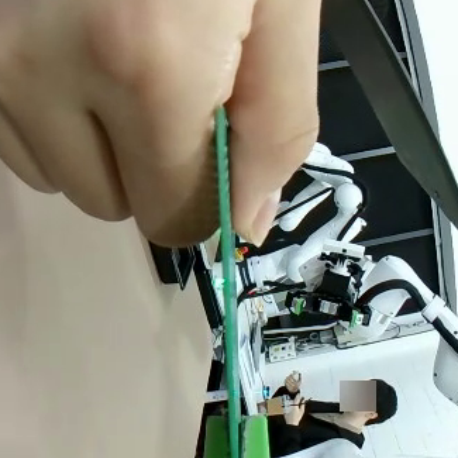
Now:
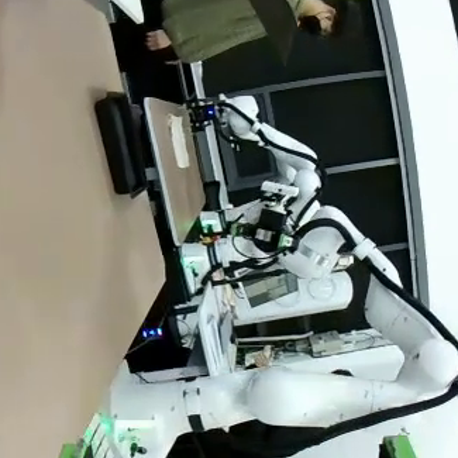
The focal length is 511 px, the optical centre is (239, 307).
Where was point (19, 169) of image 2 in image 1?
[55, 352]
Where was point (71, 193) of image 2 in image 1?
[117, 327]
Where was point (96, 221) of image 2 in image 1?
[147, 342]
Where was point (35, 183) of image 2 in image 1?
[78, 354]
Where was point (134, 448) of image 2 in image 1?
out of view
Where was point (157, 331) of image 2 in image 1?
hidden
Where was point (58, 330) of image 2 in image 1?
out of view
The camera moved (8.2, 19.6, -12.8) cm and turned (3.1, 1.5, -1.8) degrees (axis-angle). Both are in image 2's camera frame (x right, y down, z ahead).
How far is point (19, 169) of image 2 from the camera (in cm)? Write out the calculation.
Match in image 1: (55, 352)
Lens distortion: too large to triangulate
Estimated depth ≈ 49.4 cm
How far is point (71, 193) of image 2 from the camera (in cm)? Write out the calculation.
Match in image 1: (117, 327)
Lens distortion: too large to triangulate
Estimated depth ≈ 64.2 cm
